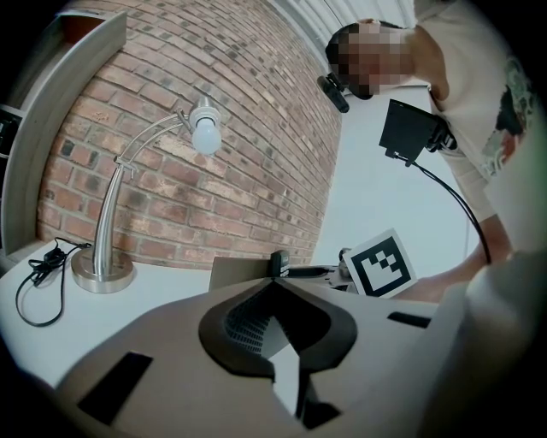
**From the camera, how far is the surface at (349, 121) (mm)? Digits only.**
1039

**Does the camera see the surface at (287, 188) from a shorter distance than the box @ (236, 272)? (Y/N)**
N

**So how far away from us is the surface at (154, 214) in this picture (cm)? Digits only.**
28.1

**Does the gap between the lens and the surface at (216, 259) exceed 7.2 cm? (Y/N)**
Y

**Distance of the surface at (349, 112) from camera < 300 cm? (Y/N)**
Y

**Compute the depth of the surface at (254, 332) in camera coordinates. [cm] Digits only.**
7.4

